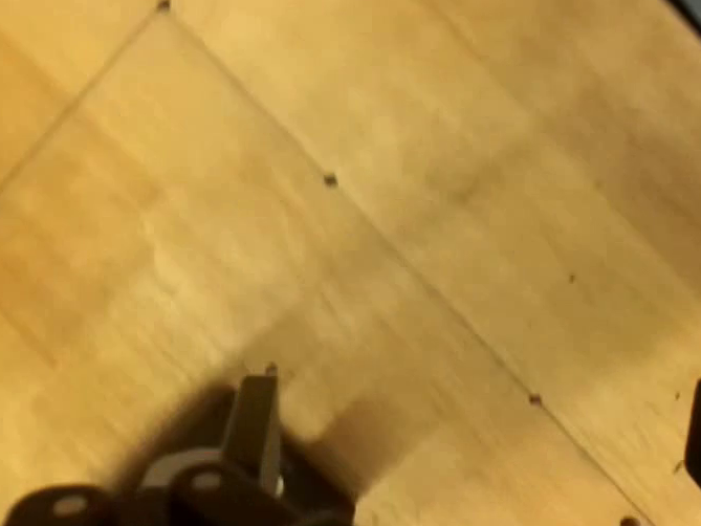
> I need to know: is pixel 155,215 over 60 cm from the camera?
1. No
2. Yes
1
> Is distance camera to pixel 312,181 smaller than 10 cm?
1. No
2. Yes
1
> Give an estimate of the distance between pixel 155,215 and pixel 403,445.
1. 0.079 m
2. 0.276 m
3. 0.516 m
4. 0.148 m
4
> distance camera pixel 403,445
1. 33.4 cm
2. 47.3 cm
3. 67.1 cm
1
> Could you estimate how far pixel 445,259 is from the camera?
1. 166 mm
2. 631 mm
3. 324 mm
3
